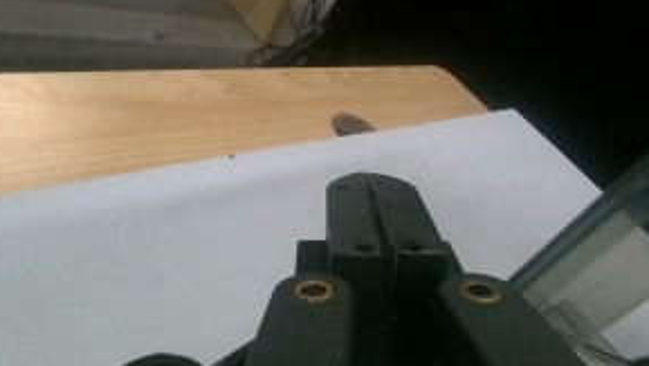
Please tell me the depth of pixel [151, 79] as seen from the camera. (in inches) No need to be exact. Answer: about 13 inches
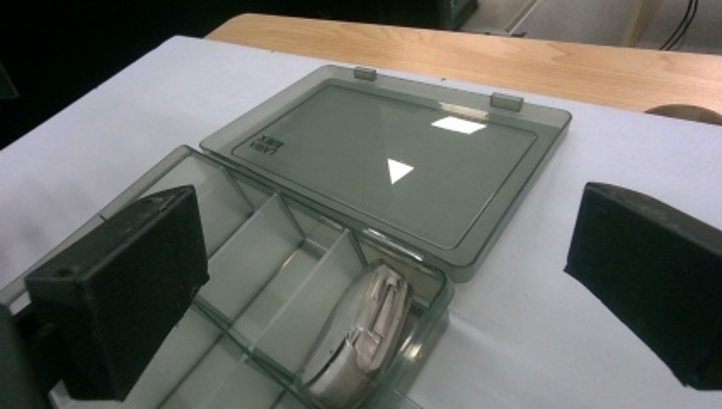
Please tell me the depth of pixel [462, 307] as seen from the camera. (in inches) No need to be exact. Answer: about 7 inches
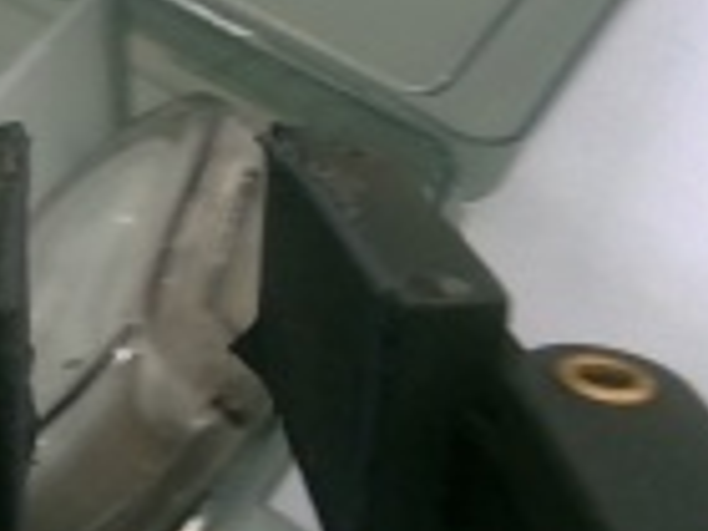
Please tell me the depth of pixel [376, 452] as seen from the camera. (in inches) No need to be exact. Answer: about 3 inches
